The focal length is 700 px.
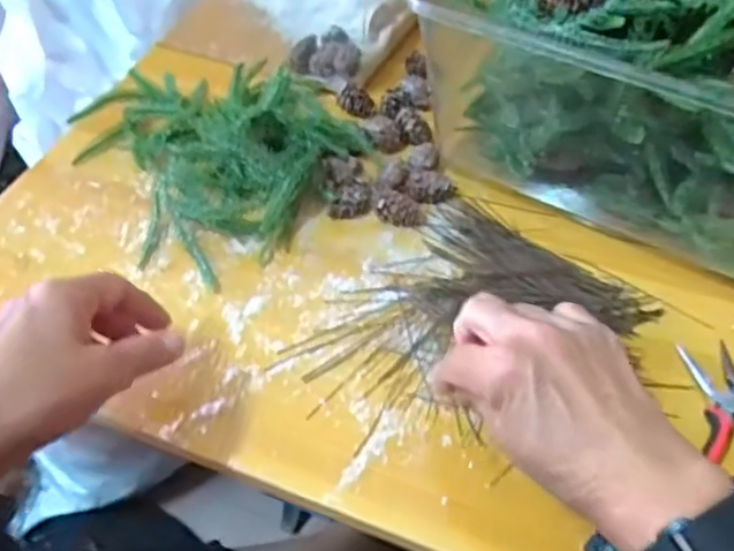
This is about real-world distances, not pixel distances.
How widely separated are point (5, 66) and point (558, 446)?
1.757 feet

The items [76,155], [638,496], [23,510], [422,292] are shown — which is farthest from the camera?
[23,510]

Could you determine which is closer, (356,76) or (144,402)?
(144,402)

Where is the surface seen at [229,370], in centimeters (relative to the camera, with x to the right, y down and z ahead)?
(-8.4, 5.8, 43.0)

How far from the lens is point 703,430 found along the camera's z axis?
0.389 m

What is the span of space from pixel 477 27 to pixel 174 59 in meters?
0.350

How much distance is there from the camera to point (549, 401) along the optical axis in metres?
0.302

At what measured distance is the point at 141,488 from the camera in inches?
32.50

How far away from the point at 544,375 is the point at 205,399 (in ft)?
0.682

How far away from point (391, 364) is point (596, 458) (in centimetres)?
15.9

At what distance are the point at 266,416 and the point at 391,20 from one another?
0.364 metres

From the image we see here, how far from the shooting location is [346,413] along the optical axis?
408 millimetres

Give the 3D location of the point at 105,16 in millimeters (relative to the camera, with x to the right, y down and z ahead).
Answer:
(-258, -255, 692)

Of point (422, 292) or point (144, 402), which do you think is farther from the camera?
point (422, 292)

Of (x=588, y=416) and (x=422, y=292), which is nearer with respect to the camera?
(x=588, y=416)

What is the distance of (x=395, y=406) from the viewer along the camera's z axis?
0.410 meters

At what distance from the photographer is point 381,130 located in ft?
1.768

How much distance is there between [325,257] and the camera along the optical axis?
0.487 m

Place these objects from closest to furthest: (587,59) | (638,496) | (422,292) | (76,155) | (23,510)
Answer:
(638,496) < (587,59) < (422,292) < (76,155) < (23,510)

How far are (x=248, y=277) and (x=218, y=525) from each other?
49.9cm

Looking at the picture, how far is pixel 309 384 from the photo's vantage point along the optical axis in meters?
0.422

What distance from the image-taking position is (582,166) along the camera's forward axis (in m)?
0.483

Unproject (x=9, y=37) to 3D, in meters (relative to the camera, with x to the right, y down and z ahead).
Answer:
(-0.303, -0.202, 0.593)
